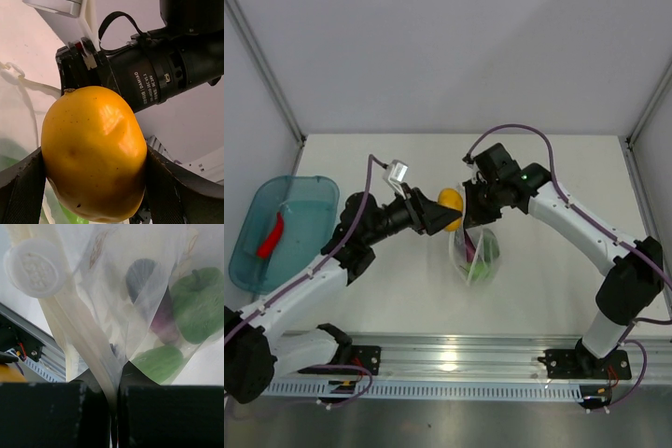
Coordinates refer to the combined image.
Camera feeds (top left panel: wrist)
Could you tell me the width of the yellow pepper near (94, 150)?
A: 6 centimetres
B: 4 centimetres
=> A
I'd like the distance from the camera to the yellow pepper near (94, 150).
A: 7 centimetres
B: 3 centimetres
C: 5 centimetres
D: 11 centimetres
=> D
